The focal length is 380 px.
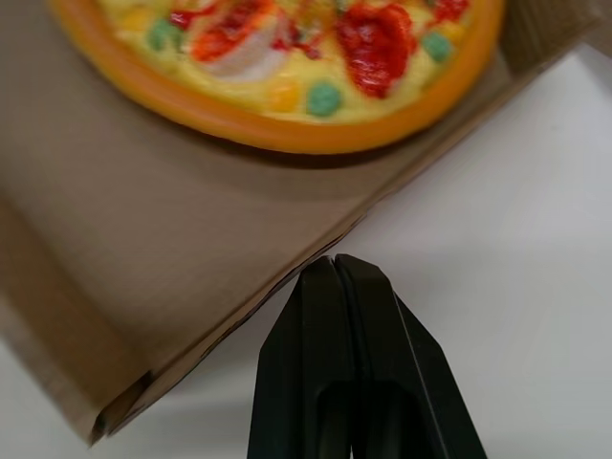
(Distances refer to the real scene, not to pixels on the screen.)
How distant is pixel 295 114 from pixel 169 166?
46 millimetres

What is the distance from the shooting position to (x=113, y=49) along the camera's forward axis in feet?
0.359

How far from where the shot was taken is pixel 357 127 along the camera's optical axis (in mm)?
115

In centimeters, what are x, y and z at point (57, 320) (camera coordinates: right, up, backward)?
(-5.8, -2.1, -8.7)

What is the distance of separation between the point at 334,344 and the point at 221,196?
7.8 centimetres

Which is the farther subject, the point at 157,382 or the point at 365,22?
the point at 365,22

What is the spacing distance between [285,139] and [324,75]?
0.026 meters

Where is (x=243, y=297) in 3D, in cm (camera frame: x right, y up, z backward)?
(-2.0, -2.1, -12.0)

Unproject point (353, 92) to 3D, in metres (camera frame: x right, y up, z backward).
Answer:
(0.015, 0.044, -0.118)

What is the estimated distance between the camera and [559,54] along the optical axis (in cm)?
14.0

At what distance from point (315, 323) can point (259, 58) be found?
85mm

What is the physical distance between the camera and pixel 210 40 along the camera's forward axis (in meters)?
0.111

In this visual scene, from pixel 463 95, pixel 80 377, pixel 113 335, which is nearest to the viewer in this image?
pixel 80 377

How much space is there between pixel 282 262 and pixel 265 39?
0.070 meters

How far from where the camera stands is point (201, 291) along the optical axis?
4.69 inches

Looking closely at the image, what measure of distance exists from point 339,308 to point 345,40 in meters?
0.091

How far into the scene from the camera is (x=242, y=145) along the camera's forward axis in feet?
0.426

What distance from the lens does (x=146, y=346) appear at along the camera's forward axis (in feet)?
0.369

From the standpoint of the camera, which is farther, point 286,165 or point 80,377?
point 286,165

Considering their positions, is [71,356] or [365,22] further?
[365,22]

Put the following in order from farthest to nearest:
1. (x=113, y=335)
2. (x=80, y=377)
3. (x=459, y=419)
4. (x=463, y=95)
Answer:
(x=463, y=95), (x=113, y=335), (x=80, y=377), (x=459, y=419)

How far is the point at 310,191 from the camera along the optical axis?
0.132 m

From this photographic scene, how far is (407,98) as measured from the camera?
0.121 metres
